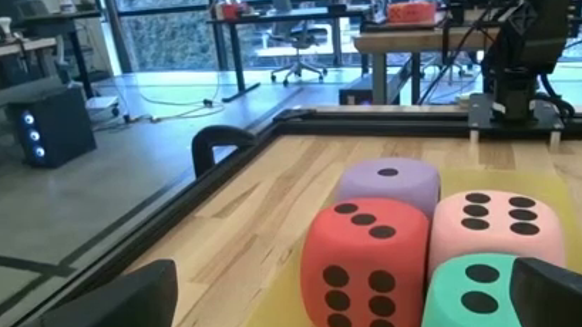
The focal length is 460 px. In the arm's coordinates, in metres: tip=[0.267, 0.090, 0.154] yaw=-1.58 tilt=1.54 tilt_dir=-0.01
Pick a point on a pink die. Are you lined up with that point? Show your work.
Pink die: at (487, 221)
Where the gripper would land if lowered vertically: below the picture
Error right in the picture ≈ 0.098 m
Error up in the picture ≈ 0.175 m
Picture right, in the arm's axes = (cos(yaw), sin(yaw)) = (cos(-1.58), sin(-1.58)) = (-0.009, -1.000)
Picture up, in the arm's axes = (-sin(yaw), cos(yaw)) = (1.000, -0.009)
Move = error right × picture right + error up × picture up = 0.098 × (-0.009, -1.000) + 0.175 × (1.000, -0.009) = (0.174, -0.100) m
Goal = tip + move = (0.267, 0.090) + (0.174, -0.100) = (0.441, -0.010) m
Distance to move = √(0.174² + (-0.100)²) = 0.201 m
Lined up (within 0.02 m)? 0.201 ≥ 0.02, so no
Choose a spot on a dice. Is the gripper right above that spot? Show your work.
Dice: at (367, 236)
Where the gripper would land if lowered vertically: below the picture
Error right in the picture ≈ 0.020 m
Error up in the picture ≈ 0.165 m
Picture right, in the arm's axes = (cos(yaw), sin(yaw)) = (cos(-1.58), sin(-1.58)) = (-0.009, -1.000)
Picture up, in the arm's axes = (-sin(yaw), cos(yaw)) = (1.000, -0.009)
Move = error right × picture right + error up × picture up = 0.020 × (-0.009, -1.000) + 0.165 × (1.000, -0.009) = (0.165, -0.021) m
Goal = tip + move = (0.267, 0.090) + (0.165, -0.021) = (0.432, 0.069) m
Distance to move = √(0.165² + (-0.021)²) = 0.166 m
Lined up (within 0.02 m)? 0.166 ≥ 0.02, so no
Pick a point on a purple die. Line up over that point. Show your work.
Purple die: at (393, 178)
Where the gripper would land if lowered vertically: below the picture
Error right in the picture ≈ 0.052 m
Error up in the picture ≈ 0.257 m
Picture right, in the arm's axes = (cos(yaw), sin(yaw)) = (cos(-1.58), sin(-1.58)) = (-0.009, -1.000)
Picture up, in the arm's axes = (-sin(yaw), cos(yaw)) = (1.000, -0.009)
Move = error right × picture right + error up × picture up = 0.052 × (-0.009, -1.000) + 0.257 × (1.000, -0.009) = (0.257, -0.054) m
Goal = tip + move = (0.267, 0.090) + (0.257, -0.054) = (0.524, 0.036) m
Distance to move = √(0.257² + (-0.054)²) = 0.263 m
Lined up to begin with (within 0.02 m)? 0.263 ≥ 0.02, so no
